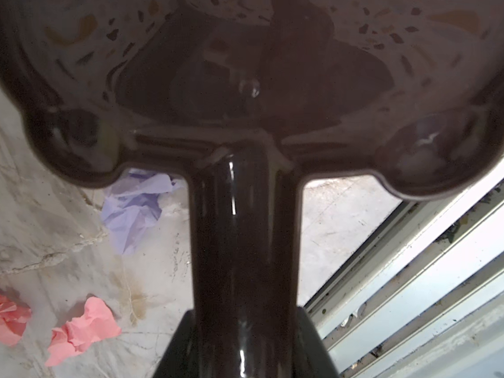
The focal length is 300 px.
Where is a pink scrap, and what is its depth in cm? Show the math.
Pixel: (94, 326)
Endpoints: (50, 342), (111, 312)
Apparent span = √((111 − 50)² + (342 − 312)²) = 68 px
Actual span ≈ 6.0 cm
Distance = focal length × actual span / apparent span = 300 × 6.0 / 68 = 26.5 cm
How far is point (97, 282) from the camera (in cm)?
23.5
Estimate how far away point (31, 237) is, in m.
0.228
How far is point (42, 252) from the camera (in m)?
0.234
